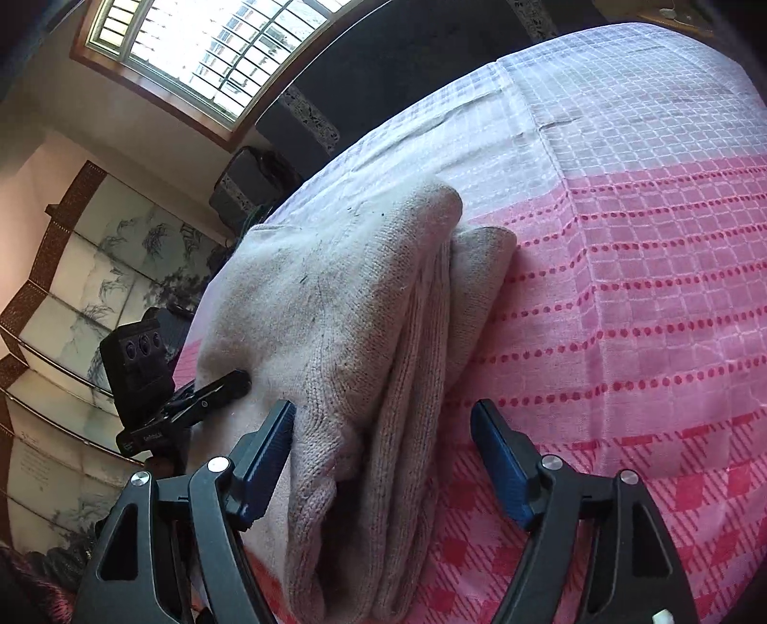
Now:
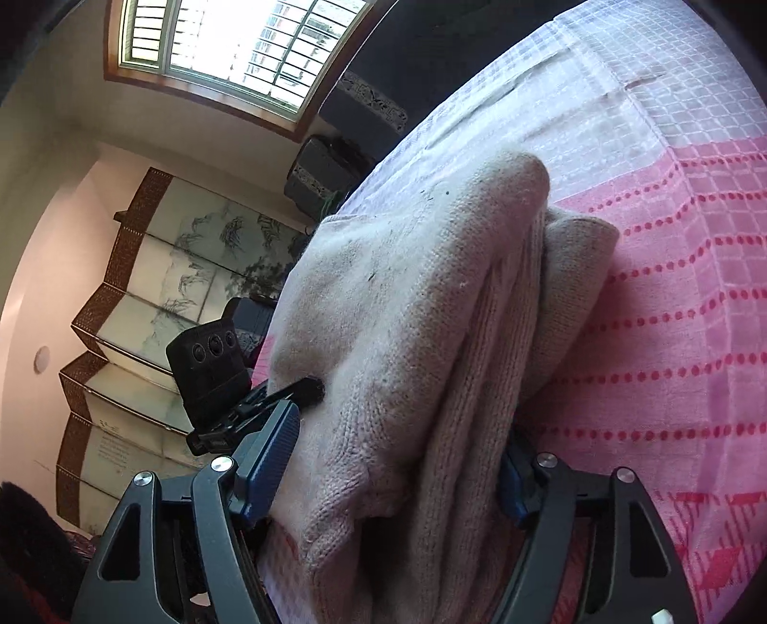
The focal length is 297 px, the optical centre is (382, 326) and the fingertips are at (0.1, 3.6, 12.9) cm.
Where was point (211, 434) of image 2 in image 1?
[144, 429]
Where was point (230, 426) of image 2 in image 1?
[165, 417]
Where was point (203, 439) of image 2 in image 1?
[135, 436]
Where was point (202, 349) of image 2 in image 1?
[133, 347]
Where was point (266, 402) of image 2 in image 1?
[197, 395]
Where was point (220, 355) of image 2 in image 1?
[148, 354]
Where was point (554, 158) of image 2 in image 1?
[464, 186]
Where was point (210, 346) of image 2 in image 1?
[140, 344]
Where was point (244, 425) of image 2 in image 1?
[178, 416]
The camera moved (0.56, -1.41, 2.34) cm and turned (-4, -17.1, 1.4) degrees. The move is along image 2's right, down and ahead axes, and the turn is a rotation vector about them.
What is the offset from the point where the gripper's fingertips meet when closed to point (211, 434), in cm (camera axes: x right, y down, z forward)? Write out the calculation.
Same point in image 1: (144, 429)
Lens distortion: too large to triangulate
Estimated depth ~ 19.9 cm
Right of the camera ~ -13.8 cm
Down from the camera ~ 8.7 cm
From the fingertips = (right, down, depth) - fingertips = (-13.8, 8.7, 19.9) - (0.1, 3.6, 12.9) = (-13.9, 5.1, 7.0) cm
Would the fingertips close on that exact spot? no
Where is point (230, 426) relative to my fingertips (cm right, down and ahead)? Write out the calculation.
Same point in image 1: (165, 417)
Lens distortion: too large to triangulate
Estimated depth ~ 18.6 cm
Right of the camera ~ -11.0 cm
Down from the camera ~ 7.2 cm
From the fingertips = (right, down, depth) - fingertips = (-11.0, 7.2, 18.6) - (0.1, 3.6, 12.9) = (-11.1, 3.6, 5.7) cm
Would the fingertips close on that exact spot? no
